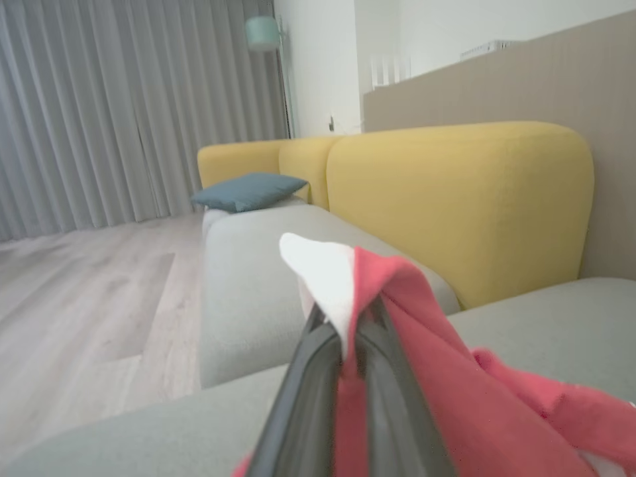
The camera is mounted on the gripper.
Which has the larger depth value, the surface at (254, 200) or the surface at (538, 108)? The surface at (254, 200)
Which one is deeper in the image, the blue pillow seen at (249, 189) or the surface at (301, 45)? The surface at (301, 45)
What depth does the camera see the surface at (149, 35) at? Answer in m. 3.16 meters
